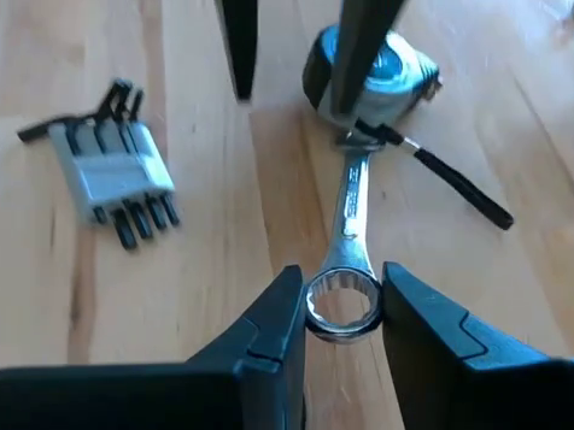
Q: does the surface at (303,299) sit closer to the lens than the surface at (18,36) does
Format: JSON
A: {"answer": true}
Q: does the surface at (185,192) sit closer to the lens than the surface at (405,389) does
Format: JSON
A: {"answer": false}
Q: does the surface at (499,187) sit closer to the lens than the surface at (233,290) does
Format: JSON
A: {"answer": false}
